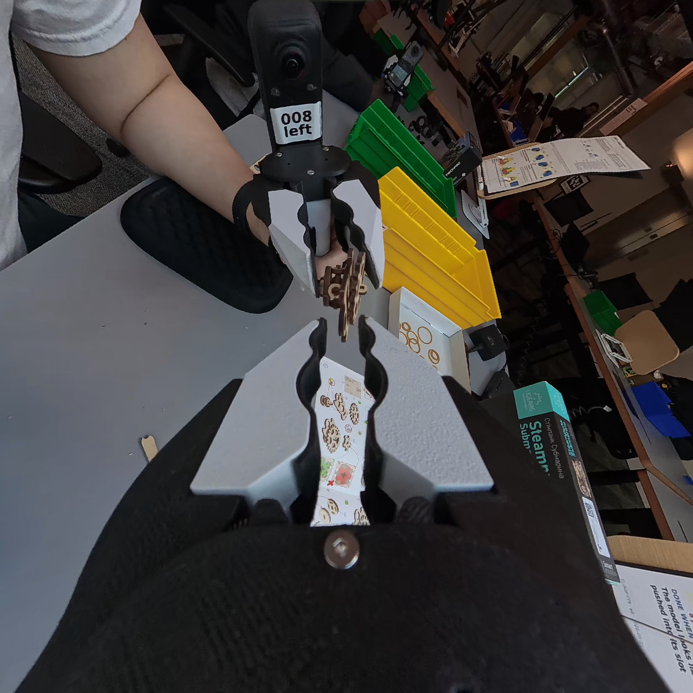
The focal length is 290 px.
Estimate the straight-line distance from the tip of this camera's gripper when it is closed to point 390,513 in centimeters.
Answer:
26.3

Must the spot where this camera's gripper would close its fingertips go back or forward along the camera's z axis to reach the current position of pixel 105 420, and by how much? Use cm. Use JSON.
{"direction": "forward", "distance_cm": 7.4}

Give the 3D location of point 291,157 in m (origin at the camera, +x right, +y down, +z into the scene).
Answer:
(-0.045, -0.153, 0.236)

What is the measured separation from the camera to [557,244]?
2.203 metres

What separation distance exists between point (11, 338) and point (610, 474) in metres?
2.254

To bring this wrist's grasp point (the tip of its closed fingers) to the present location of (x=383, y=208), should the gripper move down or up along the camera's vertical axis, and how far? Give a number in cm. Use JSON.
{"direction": "up", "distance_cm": 27.3}

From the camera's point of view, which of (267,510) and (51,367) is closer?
(267,510)

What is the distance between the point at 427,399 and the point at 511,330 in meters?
3.095

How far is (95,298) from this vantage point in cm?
25.8

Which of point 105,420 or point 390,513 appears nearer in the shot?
point 105,420

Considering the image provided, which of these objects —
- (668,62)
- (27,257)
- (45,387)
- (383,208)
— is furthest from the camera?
(668,62)

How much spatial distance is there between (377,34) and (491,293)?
1283 mm

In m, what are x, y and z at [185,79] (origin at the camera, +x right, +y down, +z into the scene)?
(-0.473, -0.783, 0.854)

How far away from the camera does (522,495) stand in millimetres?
62

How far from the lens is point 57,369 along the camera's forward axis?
223 mm

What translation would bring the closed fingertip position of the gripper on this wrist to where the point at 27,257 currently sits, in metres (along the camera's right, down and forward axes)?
(-0.263, -0.061, 0.088)

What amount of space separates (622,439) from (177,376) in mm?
1972

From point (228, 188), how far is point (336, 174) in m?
0.158

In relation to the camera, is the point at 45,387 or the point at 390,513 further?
the point at 390,513

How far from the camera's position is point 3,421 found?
196 mm

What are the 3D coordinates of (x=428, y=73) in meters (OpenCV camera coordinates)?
(0.444, -1.471, 1.565)

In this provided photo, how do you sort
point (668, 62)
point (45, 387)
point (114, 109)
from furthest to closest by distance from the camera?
point (668, 62) > point (114, 109) > point (45, 387)

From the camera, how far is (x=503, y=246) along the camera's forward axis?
3.996 meters

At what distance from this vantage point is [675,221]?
13.748ft

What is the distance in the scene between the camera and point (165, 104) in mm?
306

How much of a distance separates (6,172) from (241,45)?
973 mm

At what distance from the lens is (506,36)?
181.49 inches
